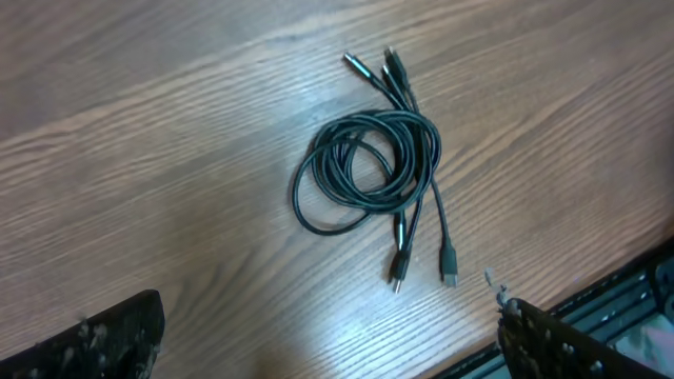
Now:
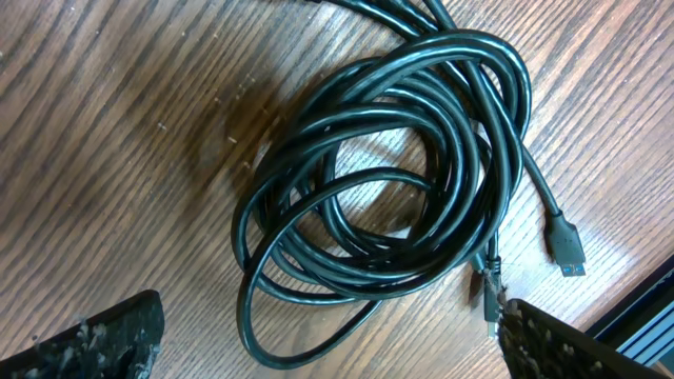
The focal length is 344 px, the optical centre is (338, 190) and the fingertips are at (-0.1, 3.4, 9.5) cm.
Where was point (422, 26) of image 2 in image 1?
[406, 107]
